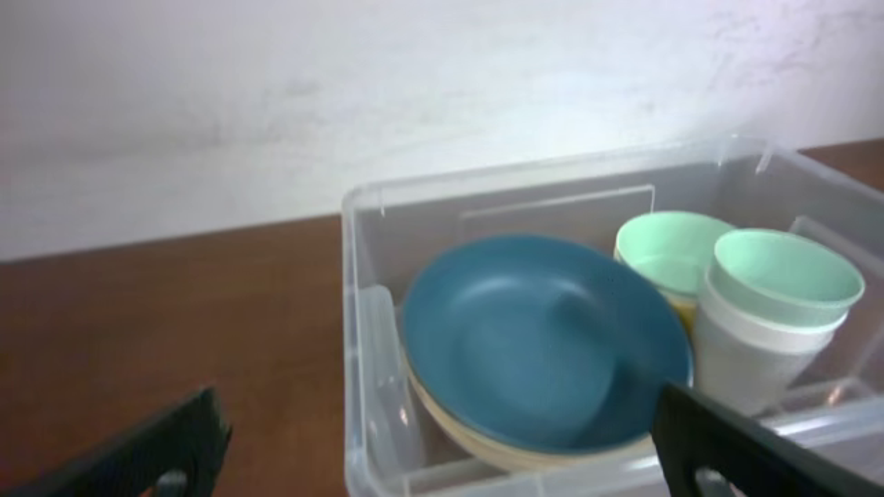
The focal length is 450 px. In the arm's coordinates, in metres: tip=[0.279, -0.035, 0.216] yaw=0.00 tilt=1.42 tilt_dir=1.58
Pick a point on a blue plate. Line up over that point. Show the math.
Blue plate: pixel (547, 347)
Where the gripper would land: below the picture
Error right in the picture ≈ 0.072 m
Error up in the picture ≈ 0.195 m
Picture right, in the arm's axes = (cos(yaw), sin(yaw)) = (cos(0.00), sin(0.00)) = (1.000, 0.000)
Picture up, in the arm's axes = (-sin(yaw), cos(yaw)) = (0.000, 1.000)
Move = error right * picture right + error up * picture up = 0.072 * (1.000, 0.000) + 0.195 * (0.000, 1.000) = (0.072, 0.195) m
Target = tip + move = (0.279, -0.035) + (0.072, 0.195) = (0.351, 0.160) m
Length of the move = sqrt(0.072^2 + 0.195^2) = 0.208 m
Lined up before the move (within 0.02 m)? 0.208 >= 0.02, so no
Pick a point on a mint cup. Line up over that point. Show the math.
Mint cup: pixel (778, 275)
Where the gripper would land: below the picture
Error right in the picture ≈ 0.214 m
Error up in the picture ≈ 0.173 m
Picture right, in the arm's axes = (cos(yaw), sin(yaw)) = (cos(0.00), sin(0.00)) = (1.000, 0.000)
Picture up, in the arm's axes = (-sin(yaw), cos(yaw)) = (0.000, 1.000)
Move = error right * picture right + error up * picture up = 0.214 * (1.000, 0.000) + 0.173 * (0.000, 1.000) = (0.214, 0.173) m
Target = tip + move = (0.279, -0.035) + (0.214, 0.173) = (0.493, 0.138) m
Length of the move = sqrt(0.214^2 + 0.173^2) = 0.275 m
Lined up before the move (within 0.02 m)? 0.275 >= 0.02, so no
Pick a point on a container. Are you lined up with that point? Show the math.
Container: pixel (738, 180)
Where the gripper would land: below the picture
Error right in the picture ≈ 0.275 m
Error up in the picture ≈ 0.332 m
Picture right, in the arm's axes = (cos(yaw), sin(yaw)) = (cos(0.00), sin(0.00)) = (1.000, 0.000)
Picture up, in the arm's axes = (-sin(yaw), cos(yaw)) = (0.000, 1.000)
Move = error right * picture right + error up * picture up = 0.275 * (1.000, 0.000) + 0.332 * (0.000, 1.000) = (0.275, 0.332) m
Target = tip + move = (0.279, -0.035) + (0.275, 0.332) = (0.554, 0.297) m
Length of the move = sqrt(0.275^2 + 0.332^2) = 0.431 m
Lined up (within 0.02 m)? 0.431 >= 0.02, so no
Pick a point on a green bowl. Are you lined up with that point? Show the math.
Green bowl: pixel (667, 240)
Where the gripper would land: below the picture
Error right in the picture ≈ 0.208 m
Error up in the picture ≈ 0.307 m
Picture right, in the arm's axes = (cos(yaw), sin(yaw)) = (cos(0.00), sin(0.00)) = (1.000, 0.000)
Picture up, in the arm's axes = (-sin(yaw), cos(yaw)) = (0.000, 1.000)
Move = error right * picture right + error up * picture up = 0.208 * (1.000, 0.000) + 0.307 * (0.000, 1.000) = (0.208, 0.307) m
Target = tip + move = (0.279, -0.035) + (0.208, 0.307) = (0.487, 0.272) m
Length of the move = sqrt(0.208^2 + 0.307^2) = 0.371 m
Lined up (within 0.02 m)? 0.371 >= 0.02, so no
